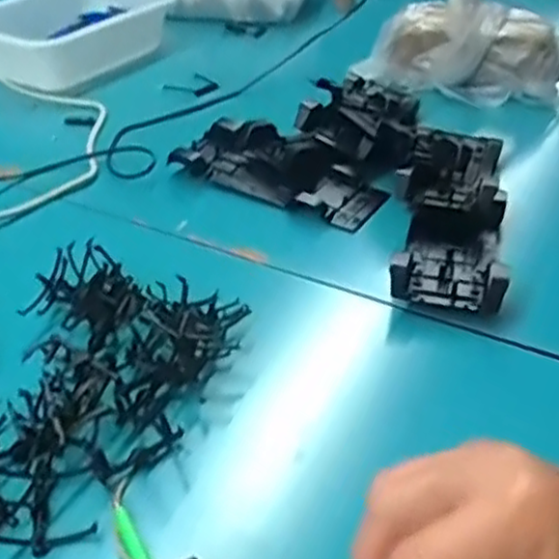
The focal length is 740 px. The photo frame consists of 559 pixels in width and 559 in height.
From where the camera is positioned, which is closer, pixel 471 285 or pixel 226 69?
pixel 471 285

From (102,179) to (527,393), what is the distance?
1.347ft

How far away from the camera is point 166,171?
2.181 feet

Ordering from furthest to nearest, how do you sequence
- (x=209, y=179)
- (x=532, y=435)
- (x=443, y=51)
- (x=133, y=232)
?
(x=443, y=51), (x=209, y=179), (x=133, y=232), (x=532, y=435)

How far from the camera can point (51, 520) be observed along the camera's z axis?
403mm

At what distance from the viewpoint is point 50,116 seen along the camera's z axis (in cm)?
79.4

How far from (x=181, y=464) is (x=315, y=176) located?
11.99 inches

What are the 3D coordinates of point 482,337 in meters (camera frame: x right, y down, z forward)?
(0.138, 0.039, 0.504)

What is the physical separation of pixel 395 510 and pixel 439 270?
0.291 metres

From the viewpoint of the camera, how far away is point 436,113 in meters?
0.813

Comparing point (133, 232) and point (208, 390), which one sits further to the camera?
point (133, 232)

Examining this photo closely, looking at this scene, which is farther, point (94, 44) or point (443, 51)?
point (94, 44)

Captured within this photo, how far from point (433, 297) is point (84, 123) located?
0.452 meters

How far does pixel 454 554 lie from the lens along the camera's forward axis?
0.249 meters

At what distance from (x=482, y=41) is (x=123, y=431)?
58.5 centimetres

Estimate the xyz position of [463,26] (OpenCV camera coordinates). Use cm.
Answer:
(19.9, -27.3, 79.5)

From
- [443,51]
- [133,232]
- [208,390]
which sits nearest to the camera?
[208,390]

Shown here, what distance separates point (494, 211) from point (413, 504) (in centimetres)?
37.4

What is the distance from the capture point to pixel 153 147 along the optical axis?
695 mm

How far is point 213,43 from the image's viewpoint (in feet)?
3.327

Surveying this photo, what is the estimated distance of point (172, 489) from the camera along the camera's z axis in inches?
17.46

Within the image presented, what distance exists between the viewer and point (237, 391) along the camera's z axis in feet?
1.611

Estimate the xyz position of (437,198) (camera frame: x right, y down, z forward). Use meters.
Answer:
(0.125, -0.064, 0.582)
